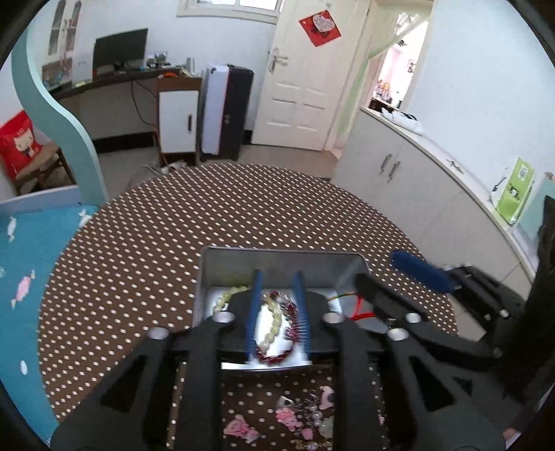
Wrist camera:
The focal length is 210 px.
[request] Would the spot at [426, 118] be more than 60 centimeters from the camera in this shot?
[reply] yes
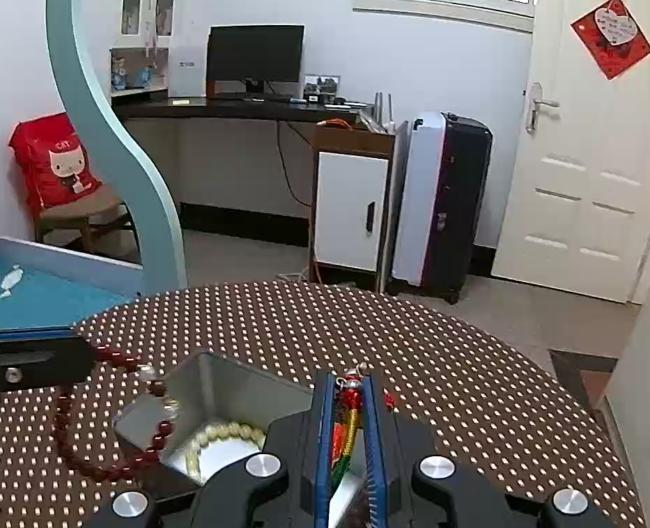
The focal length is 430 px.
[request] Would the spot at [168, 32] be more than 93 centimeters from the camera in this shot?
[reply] yes
